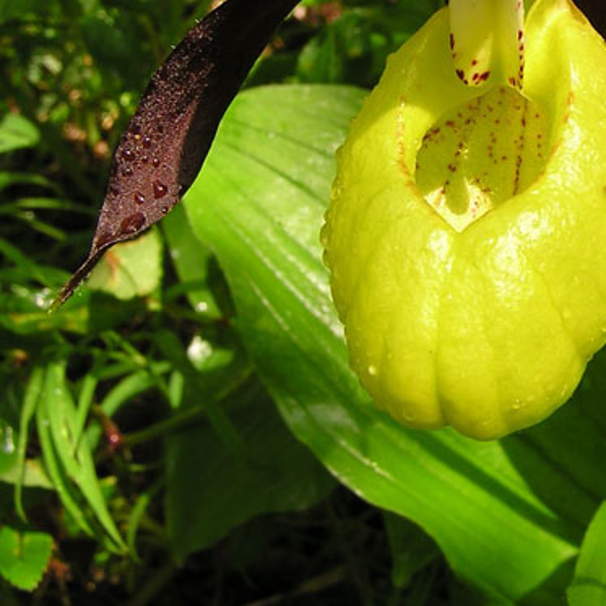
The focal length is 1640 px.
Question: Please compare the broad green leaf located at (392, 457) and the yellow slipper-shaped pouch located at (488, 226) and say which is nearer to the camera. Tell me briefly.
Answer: The yellow slipper-shaped pouch is nearer the lens.

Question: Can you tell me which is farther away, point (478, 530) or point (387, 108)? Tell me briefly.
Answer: The farther one is point (478, 530).

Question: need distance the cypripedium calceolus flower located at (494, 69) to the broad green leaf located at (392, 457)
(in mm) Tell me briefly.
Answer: Around 46 mm.

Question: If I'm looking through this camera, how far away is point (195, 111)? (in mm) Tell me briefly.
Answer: About 133 mm.

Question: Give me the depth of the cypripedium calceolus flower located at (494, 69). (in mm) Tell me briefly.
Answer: 134 mm, roughly.

